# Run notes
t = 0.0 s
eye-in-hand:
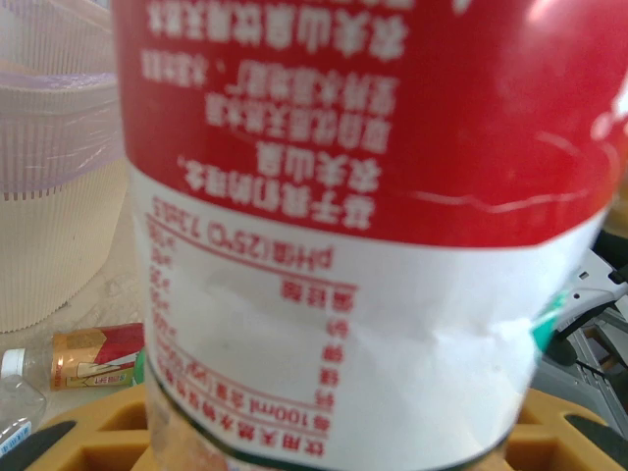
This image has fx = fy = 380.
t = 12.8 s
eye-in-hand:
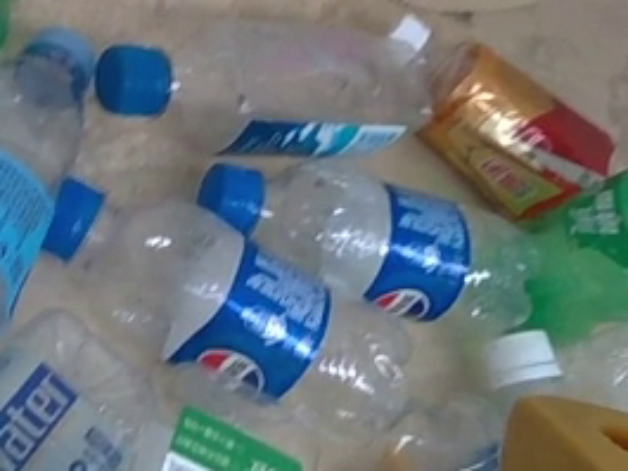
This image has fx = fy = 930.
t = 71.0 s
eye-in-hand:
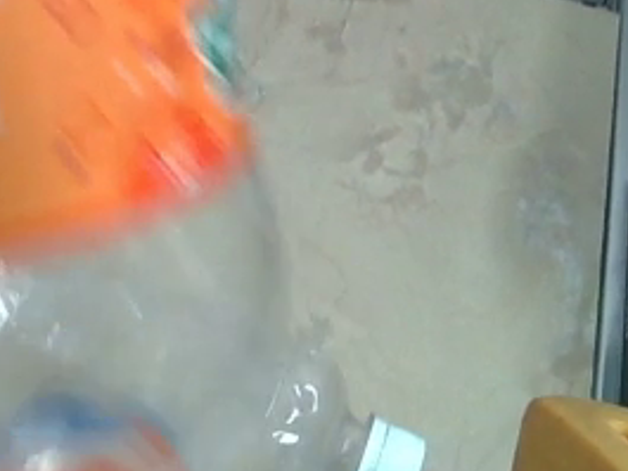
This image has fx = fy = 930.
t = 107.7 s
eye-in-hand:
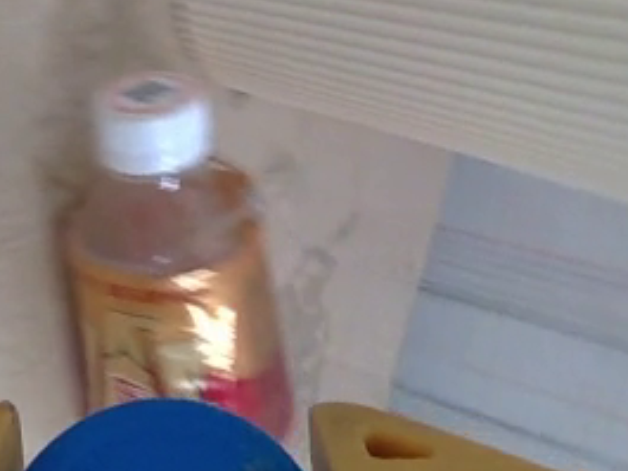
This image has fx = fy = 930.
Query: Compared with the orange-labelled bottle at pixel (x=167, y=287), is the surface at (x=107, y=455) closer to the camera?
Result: yes
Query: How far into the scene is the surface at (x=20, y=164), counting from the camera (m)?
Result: 0.244 m
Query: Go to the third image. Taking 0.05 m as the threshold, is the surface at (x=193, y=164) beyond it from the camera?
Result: yes
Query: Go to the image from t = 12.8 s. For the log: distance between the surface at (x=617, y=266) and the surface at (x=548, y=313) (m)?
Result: 0.046 m
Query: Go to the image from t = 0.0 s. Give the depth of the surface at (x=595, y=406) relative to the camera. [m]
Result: 0.781 m
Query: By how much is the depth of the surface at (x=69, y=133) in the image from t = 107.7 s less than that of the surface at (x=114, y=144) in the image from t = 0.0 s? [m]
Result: 0.101 m
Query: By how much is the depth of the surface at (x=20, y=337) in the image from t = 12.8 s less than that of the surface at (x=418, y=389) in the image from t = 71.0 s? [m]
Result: 0.126 m
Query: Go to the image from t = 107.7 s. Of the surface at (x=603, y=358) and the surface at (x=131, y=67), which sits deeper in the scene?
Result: the surface at (x=603, y=358)
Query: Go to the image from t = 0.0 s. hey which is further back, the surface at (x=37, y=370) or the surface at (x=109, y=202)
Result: the surface at (x=109, y=202)
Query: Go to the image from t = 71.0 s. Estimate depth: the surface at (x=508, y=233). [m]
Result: 0.493 m
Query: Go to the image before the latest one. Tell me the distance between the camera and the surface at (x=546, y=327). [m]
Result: 0.461 m
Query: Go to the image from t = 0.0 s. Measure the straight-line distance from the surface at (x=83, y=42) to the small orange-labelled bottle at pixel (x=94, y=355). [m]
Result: 0.347 m
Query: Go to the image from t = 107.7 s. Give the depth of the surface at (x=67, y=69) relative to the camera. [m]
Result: 0.252 m
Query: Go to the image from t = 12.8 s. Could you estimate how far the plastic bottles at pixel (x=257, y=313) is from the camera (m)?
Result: 0.350 m
